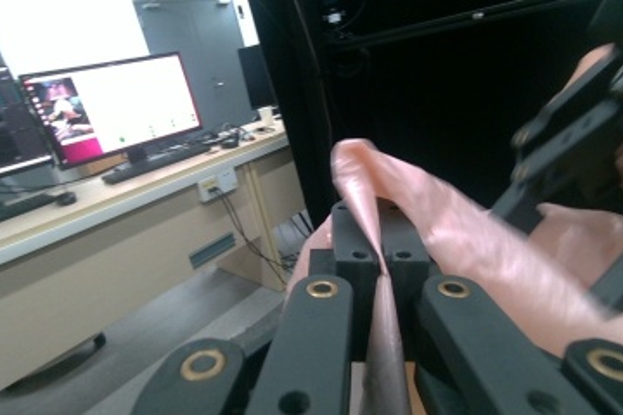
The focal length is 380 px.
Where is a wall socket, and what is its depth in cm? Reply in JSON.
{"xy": [224, 182], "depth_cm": 150.5}
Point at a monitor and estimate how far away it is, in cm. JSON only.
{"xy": [115, 106], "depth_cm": 151.1}
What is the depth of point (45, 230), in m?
1.081
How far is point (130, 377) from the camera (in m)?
1.471
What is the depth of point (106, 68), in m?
1.464
